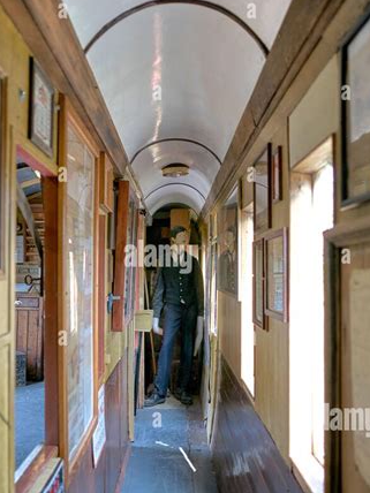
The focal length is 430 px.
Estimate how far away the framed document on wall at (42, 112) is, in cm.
143.7
